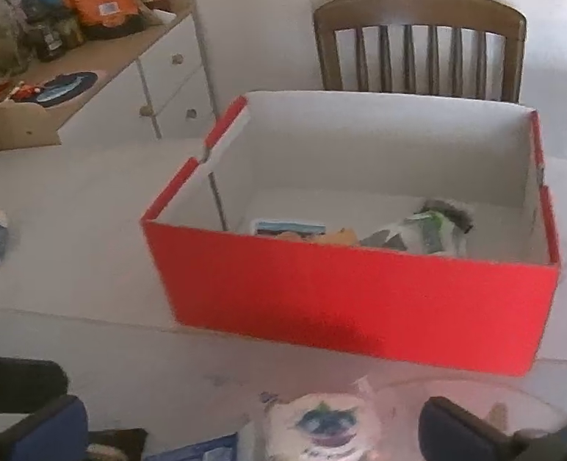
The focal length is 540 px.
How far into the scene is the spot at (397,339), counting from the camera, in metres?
0.37 metres
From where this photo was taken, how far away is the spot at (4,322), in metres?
0.47 metres
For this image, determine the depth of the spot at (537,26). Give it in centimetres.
105 centimetres
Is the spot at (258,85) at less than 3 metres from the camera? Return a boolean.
true
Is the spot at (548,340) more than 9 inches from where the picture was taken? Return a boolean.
true
